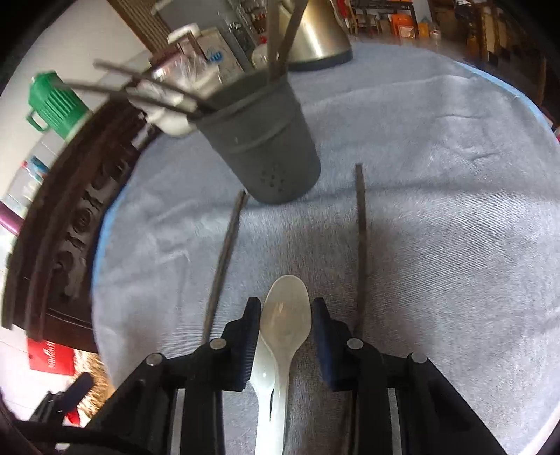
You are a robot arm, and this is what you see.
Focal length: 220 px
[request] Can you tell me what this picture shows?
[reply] A black gripper reaches over a grey cloth where white spoon-like utensils and dark thin sticks lie near a dark cup holding more utensils, with a cluttered background.
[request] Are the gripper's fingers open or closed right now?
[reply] They are open.
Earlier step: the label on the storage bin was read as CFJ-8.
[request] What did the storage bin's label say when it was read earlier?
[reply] The storage bin's label was read as CFJ-8.
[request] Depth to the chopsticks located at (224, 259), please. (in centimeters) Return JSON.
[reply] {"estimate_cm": 18.4}
